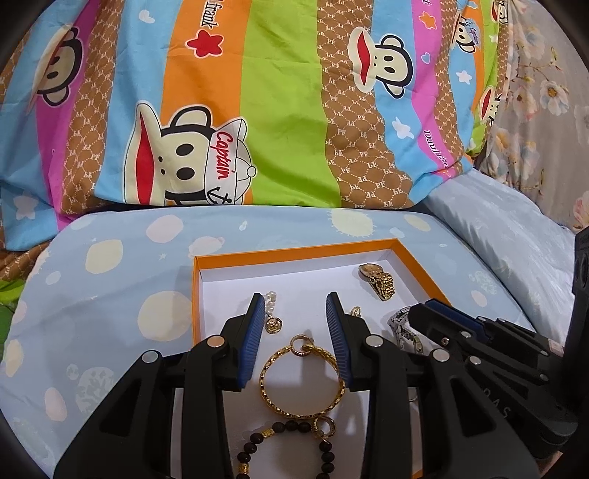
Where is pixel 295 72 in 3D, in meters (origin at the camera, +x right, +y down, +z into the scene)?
(0.002, -0.298, 0.326)

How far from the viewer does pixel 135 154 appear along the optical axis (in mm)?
265

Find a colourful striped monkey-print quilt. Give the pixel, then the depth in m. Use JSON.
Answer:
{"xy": [257, 111], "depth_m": 0.316}

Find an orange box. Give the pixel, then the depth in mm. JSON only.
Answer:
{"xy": [294, 254], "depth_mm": 200}

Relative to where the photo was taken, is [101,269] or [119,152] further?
[119,152]

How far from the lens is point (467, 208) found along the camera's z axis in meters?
0.35

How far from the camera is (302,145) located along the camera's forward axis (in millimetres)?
352

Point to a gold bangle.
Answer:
(301,383)

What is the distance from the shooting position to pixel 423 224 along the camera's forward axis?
34.5 centimetres

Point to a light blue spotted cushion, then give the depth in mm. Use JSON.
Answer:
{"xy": [110, 295], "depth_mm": 149}

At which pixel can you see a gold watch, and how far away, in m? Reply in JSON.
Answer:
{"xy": [378, 282], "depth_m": 0.207}

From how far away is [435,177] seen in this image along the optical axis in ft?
1.35

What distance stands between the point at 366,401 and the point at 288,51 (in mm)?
503

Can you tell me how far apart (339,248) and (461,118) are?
2.335 ft

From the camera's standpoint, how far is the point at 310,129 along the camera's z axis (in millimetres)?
347

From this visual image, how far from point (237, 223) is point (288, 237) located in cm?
6.4

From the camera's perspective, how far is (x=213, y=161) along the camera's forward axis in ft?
1.00

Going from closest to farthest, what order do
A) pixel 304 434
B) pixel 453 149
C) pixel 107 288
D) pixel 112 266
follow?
pixel 304 434 < pixel 107 288 < pixel 112 266 < pixel 453 149

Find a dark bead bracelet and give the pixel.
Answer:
[287,439]

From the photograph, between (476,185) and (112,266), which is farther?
(476,185)

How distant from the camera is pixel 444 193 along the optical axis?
383 millimetres

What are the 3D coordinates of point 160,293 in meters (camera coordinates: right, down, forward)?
(-0.115, 0.046, 0.167)

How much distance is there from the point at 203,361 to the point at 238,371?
0.041 ft
